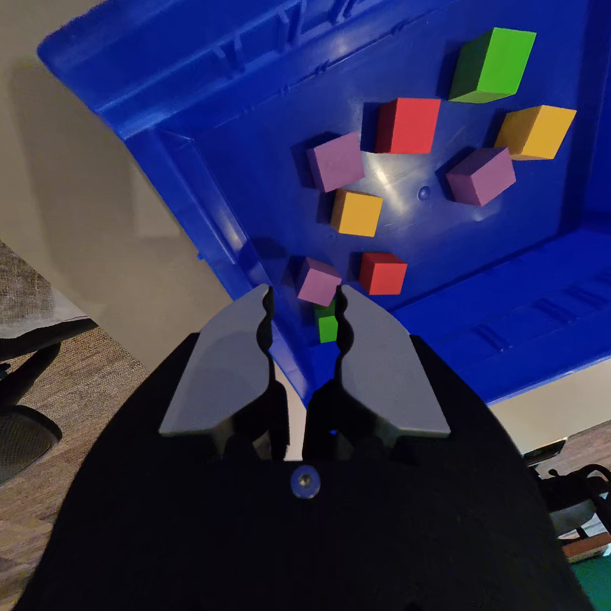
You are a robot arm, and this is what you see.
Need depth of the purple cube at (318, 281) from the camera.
It's roughly 184mm from the lens.
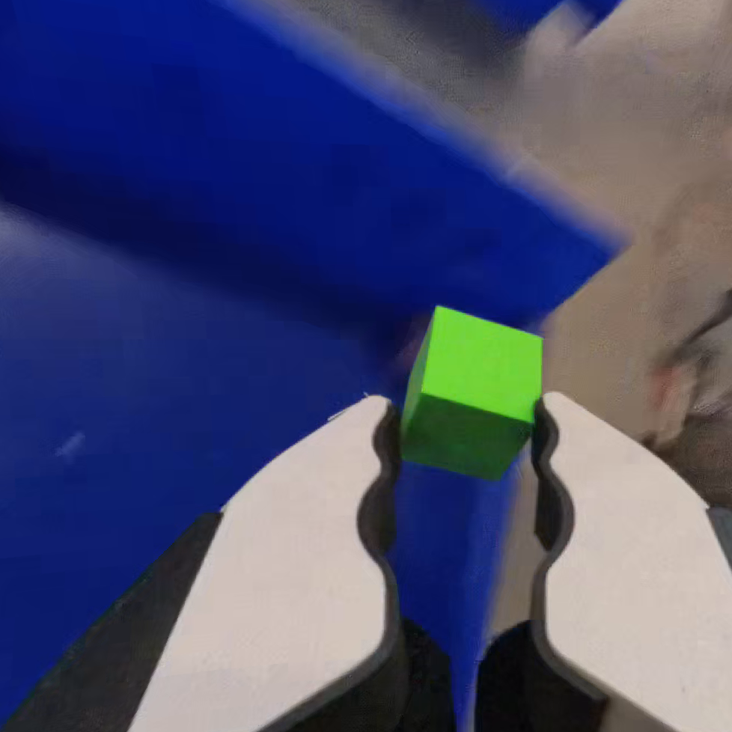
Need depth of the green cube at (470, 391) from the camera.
It's roughly 123mm from the lens.
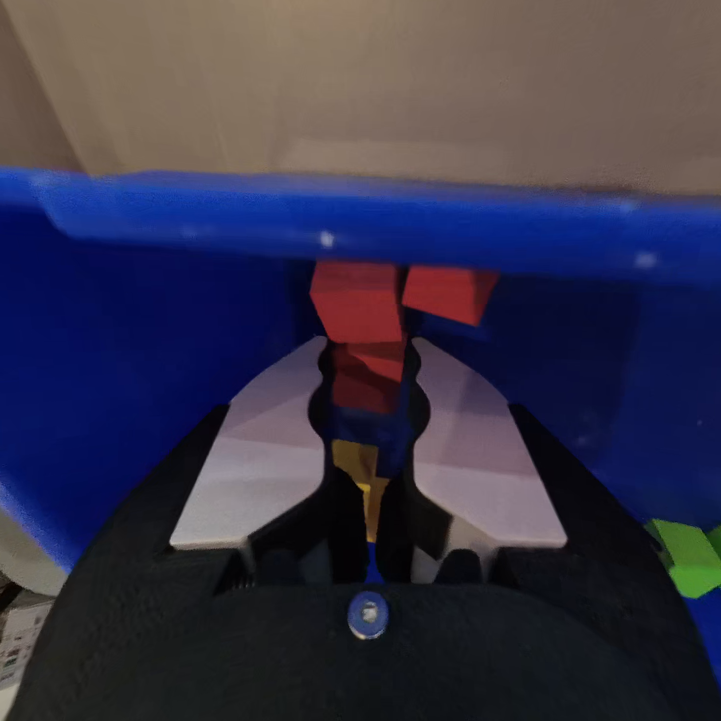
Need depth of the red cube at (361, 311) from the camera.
It's roughly 112mm from the lens.
